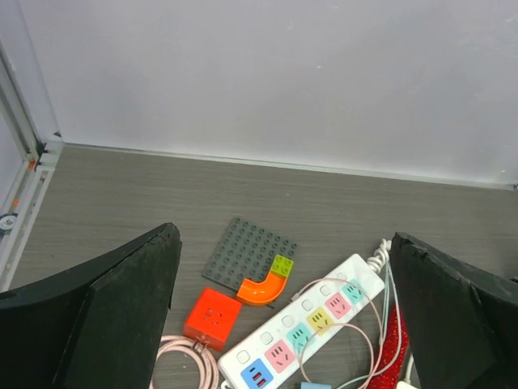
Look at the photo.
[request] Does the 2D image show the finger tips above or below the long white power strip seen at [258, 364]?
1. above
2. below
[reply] 1
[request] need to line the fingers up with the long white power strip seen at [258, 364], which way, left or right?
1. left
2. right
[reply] 1
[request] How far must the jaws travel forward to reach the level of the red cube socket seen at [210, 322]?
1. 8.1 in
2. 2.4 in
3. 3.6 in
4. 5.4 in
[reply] 3
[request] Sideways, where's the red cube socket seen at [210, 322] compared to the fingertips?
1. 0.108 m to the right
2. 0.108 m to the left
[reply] 2
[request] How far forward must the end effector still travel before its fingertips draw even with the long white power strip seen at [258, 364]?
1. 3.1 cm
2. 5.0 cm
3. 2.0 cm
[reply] 2
